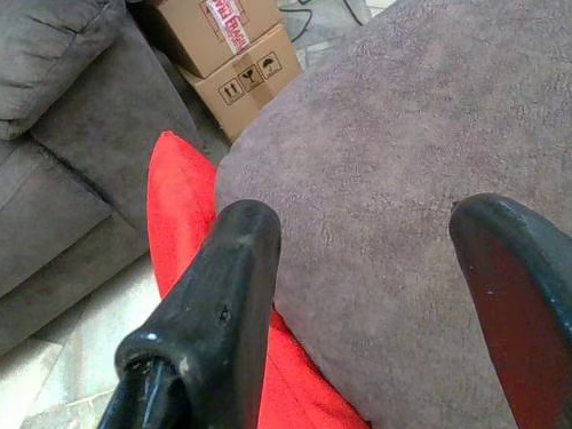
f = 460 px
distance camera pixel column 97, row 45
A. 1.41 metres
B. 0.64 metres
B.

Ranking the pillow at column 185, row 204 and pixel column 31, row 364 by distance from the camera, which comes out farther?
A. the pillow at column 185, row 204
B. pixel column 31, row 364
B.

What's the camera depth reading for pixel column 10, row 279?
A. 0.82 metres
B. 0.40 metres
A.

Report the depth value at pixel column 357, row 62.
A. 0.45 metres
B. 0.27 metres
B.

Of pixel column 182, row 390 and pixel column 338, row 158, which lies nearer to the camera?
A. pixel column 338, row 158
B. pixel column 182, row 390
B.

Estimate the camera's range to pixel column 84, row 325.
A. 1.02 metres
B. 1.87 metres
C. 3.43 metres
A.

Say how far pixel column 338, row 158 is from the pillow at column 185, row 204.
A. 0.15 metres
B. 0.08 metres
A.

